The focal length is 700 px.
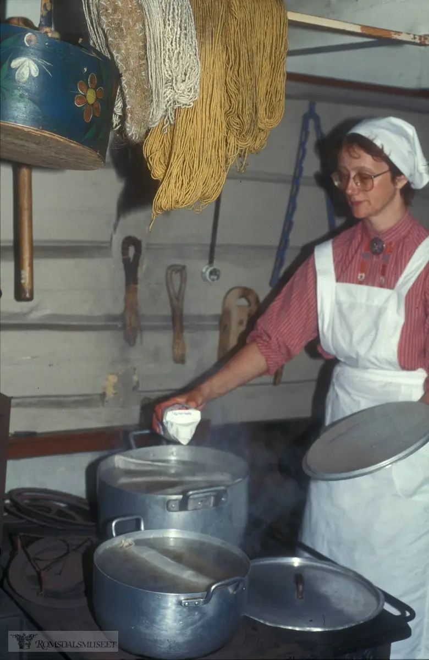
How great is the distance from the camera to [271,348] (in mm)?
2113

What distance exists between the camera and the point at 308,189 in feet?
8.66

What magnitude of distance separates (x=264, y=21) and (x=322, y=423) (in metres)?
1.71

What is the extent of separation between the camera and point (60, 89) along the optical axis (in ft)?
3.47

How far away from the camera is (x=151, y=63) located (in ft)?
4.10

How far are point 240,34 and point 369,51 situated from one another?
1.25m

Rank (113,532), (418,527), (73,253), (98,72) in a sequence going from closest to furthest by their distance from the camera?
(98,72) → (113,532) → (418,527) → (73,253)

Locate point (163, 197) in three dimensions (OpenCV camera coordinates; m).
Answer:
(-0.10, -0.26, 1.37)

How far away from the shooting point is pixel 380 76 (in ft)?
8.35

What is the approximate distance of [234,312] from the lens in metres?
2.58

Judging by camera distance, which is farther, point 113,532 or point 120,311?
point 120,311

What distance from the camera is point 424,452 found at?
1816mm

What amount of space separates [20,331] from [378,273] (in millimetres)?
1130

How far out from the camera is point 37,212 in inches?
86.4

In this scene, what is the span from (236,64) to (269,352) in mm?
941

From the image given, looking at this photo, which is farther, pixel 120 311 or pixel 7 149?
pixel 120 311

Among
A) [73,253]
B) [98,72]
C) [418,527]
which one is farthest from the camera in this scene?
[73,253]

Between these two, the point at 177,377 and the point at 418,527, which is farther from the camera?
the point at 177,377

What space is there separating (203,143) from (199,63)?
0.15 meters

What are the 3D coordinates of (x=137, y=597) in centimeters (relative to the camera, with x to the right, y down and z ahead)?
(-13, 47, 122)

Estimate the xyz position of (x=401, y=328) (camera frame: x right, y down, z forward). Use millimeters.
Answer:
(500, -4, 1868)

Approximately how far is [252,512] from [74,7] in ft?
5.23

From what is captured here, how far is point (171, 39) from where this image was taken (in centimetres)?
126
